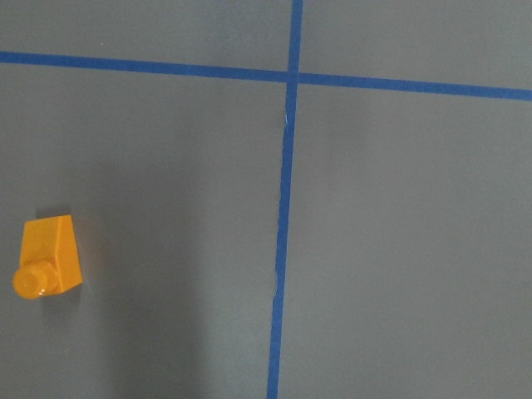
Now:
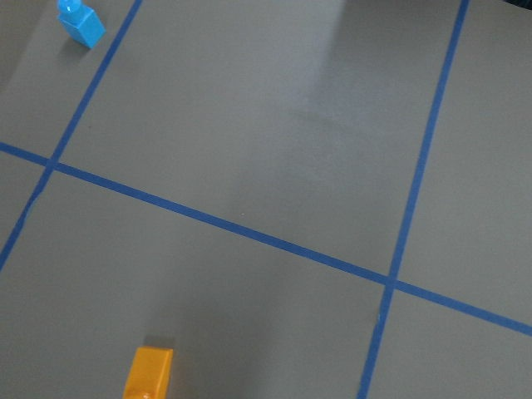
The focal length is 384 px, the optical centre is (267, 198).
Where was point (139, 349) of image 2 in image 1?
[27, 223]
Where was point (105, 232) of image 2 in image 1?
out of view
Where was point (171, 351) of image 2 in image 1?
[68, 216]
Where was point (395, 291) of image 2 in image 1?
[298, 85]
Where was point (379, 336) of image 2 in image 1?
[291, 139]
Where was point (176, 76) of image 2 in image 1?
out of view
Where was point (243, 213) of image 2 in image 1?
[102, 42]
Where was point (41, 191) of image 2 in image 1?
out of view
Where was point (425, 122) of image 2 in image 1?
out of view
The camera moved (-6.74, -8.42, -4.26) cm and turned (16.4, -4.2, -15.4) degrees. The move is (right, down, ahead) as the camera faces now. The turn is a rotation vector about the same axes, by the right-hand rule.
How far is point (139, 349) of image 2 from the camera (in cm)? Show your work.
In image 1: (27, 223)
Lens distortion: small
Corrected for the turn = (27, 223) rotated by (-16.4, 4.2, 15.4) degrees = (44, 271)
Disparity in x = 44 − 139 = -95 px
Pixels from centre = 44 − 267 = -223 px
Depth = (focal length × move right − pixels from centre × move ahead) / disparity = (384 × (-6.74) − (-223) × (-4.26)) / (-95) = (-2588.16 − 949.98) / (-95) = -3538.14 / (-95) = 37.2 cm
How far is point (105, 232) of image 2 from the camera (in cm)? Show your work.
In image 1: out of view, so can't triangulate
Depth by eye ≈ 42.2 cm
